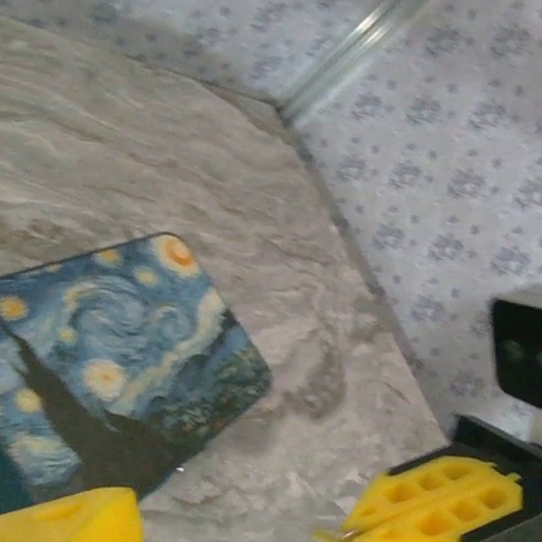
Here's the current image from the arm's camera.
> How far is it from the fingertips to the blue swirl-painted box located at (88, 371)? Round it.
22 cm
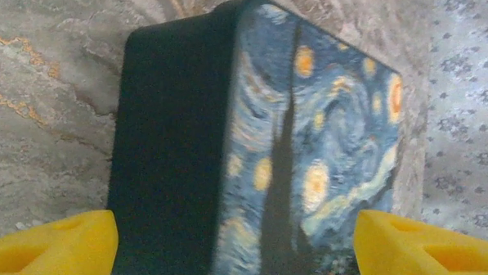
> How far is it from the fingertips to the swirl-painted box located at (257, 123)? Round it.
3 cm
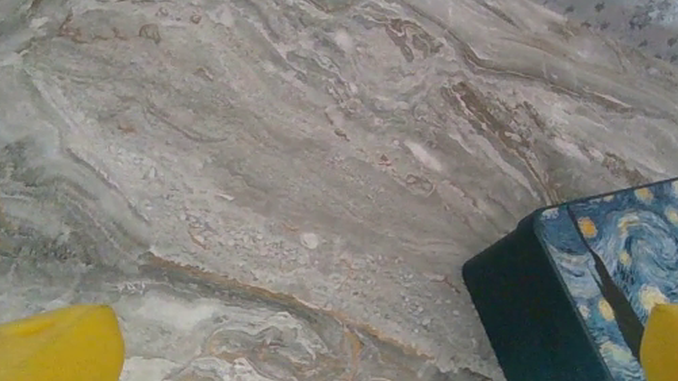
> How far is it from the fingertips to the swirl-painted box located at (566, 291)? Round it.
20 cm
